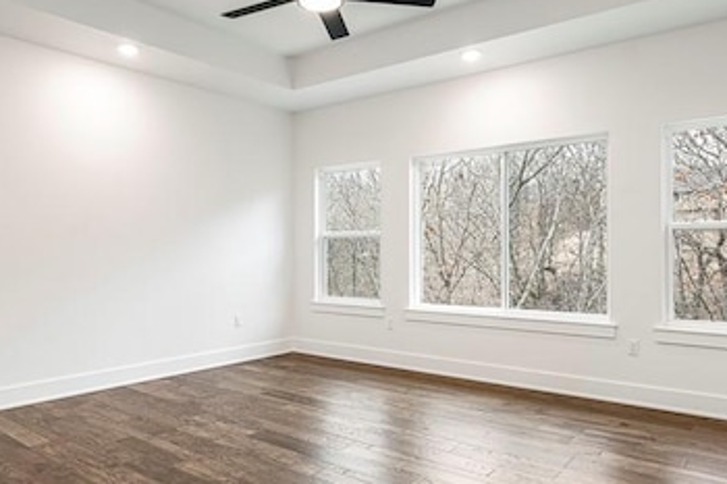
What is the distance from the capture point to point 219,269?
5959mm

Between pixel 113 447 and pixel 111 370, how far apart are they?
1.66m

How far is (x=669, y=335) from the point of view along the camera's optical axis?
4436 millimetres

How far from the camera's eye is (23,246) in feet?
14.5

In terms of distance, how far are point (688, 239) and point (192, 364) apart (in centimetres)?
442

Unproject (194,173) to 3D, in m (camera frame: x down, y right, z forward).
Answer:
(-0.68, -1.71, 5.72)

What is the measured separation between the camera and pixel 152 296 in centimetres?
533

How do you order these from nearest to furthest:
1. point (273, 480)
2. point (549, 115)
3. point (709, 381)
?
point (273, 480) < point (709, 381) < point (549, 115)

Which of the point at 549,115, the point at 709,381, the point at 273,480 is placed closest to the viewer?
the point at 273,480

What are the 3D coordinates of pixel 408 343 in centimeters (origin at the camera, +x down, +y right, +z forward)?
(102, 43, 584)

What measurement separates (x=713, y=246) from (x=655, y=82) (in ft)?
4.24

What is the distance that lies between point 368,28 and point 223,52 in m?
1.32

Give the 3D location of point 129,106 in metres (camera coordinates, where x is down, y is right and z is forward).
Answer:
(-1.22, -2.13, 5.16)

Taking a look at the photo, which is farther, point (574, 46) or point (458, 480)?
point (574, 46)

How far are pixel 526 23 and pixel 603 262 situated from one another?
1982 millimetres

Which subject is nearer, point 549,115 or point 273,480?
point 273,480

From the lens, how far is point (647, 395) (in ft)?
14.8

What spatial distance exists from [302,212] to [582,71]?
3.32 m

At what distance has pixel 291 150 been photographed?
6869 mm

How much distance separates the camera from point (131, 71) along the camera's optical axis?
5182 millimetres

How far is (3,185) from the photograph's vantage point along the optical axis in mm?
4310

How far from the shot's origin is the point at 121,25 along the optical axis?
14.3 feet
